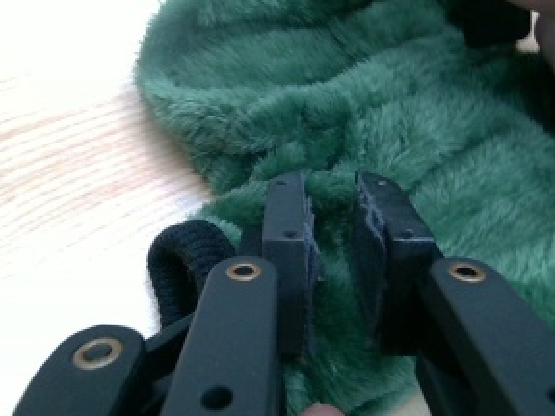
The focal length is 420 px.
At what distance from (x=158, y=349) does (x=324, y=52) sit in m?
0.10

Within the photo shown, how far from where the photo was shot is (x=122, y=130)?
0.12 m

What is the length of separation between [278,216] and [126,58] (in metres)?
0.08

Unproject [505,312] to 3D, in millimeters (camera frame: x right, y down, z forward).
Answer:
(33, 15, 60)

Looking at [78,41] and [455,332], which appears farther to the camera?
[78,41]

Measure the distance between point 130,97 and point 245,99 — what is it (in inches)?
1.55

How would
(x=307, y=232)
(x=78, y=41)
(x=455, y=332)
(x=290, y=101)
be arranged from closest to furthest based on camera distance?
(x=455, y=332) → (x=307, y=232) → (x=290, y=101) → (x=78, y=41)

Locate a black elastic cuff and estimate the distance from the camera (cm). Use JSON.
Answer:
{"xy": [182, 260], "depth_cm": 8.9}

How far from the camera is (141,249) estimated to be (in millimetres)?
104

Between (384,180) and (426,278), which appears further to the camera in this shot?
(384,180)

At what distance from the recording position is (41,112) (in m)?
0.11

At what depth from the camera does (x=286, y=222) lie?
0.261 ft

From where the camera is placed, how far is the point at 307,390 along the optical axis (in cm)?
8.3

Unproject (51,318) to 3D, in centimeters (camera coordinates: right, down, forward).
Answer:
(-4.9, 2.4, 9.2)

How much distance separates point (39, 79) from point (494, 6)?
14.2 centimetres

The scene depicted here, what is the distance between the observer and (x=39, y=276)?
0.10 m

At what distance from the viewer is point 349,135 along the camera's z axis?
0.349ft

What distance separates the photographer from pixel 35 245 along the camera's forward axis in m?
0.10
